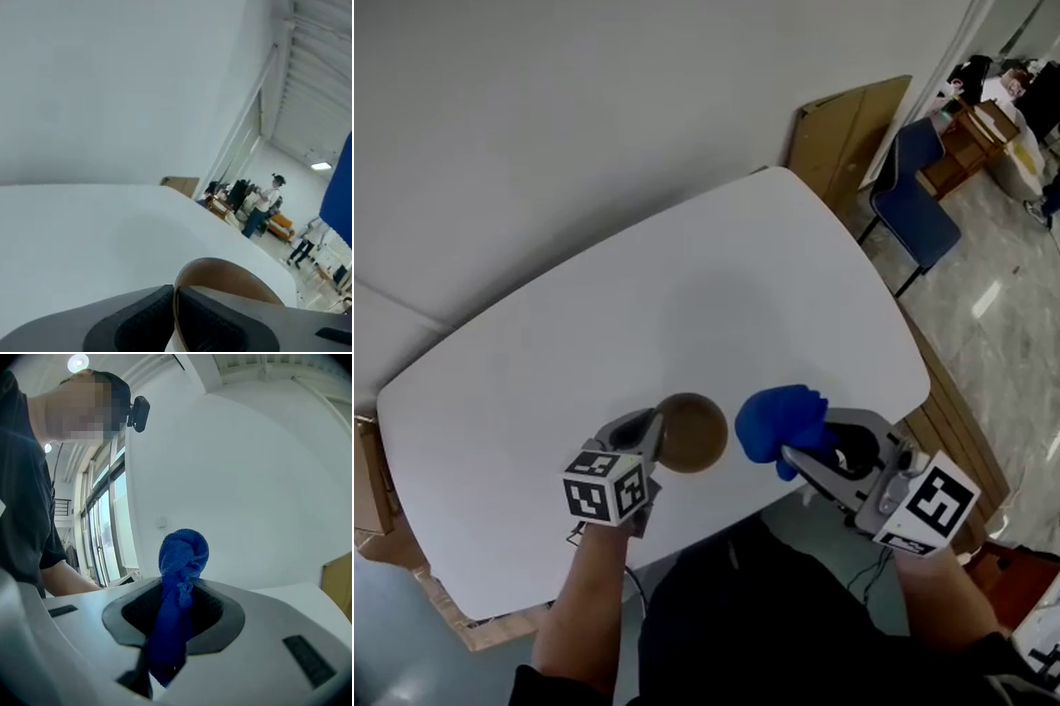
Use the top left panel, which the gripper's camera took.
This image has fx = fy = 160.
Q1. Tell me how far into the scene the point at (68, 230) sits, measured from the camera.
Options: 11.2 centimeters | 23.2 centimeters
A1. 23.2 centimeters

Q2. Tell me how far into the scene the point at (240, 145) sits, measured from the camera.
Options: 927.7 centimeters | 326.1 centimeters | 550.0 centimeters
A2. 326.1 centimeters

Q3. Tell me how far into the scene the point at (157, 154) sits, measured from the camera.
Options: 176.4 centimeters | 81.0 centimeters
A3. 81.0 centimeters

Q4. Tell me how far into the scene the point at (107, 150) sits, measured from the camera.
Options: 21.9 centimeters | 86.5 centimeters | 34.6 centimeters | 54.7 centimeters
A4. 54.7 centimeters

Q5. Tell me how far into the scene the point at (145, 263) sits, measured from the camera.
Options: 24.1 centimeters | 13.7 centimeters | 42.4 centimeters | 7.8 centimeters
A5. 24.1 centimeters

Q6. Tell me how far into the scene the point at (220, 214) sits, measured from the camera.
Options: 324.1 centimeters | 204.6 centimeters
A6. 204.6 centimeters

